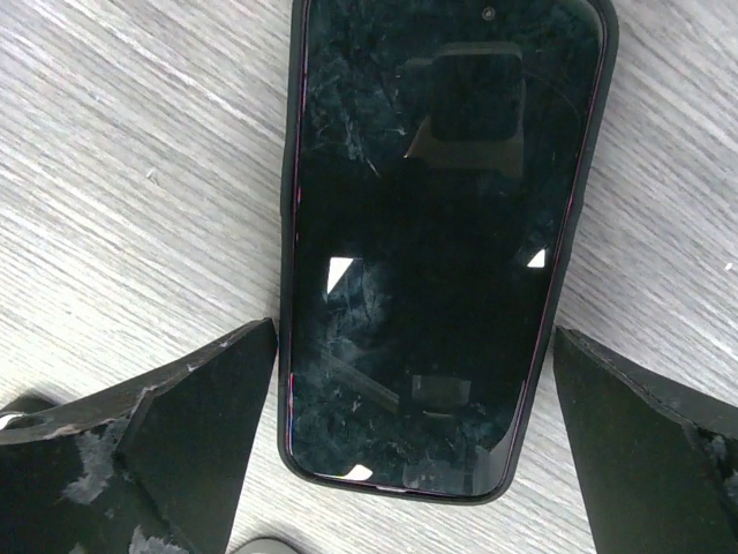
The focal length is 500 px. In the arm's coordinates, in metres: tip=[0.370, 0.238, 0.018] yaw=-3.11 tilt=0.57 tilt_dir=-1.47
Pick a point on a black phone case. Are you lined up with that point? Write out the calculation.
Black phone case: at (287, 253)
Where the gripper would land: (411, 334)
Gap right in the picture: about -0.032 m
Gap up in the picture: about 0.027 m
Picture right, in the arm's axes = (cos(yaw), sin(yaw)) = (cos(-3.11), sin(-3.11)) = (-1.000, -0.032)
Picture up, in the arm's axes = (-sin(yaw), cos(yaw)) = (0.032, -1.000)
Move = gap right * picture right + gap up * picture up = -0.032 * (-1.000, -0.032) + 0.027 * (0.032, -1.000) = (0.033, -0.026) m
Target = tip + move = (0.370, 0.238) + (0.033, -0.026) = (0.403, 0.212) m
Distance to move = sqrt(0.033^2 + (-0.026)^2) = 0.042 m
Lined up (within 0.02 m)? 0.042 >= 0.02, so no
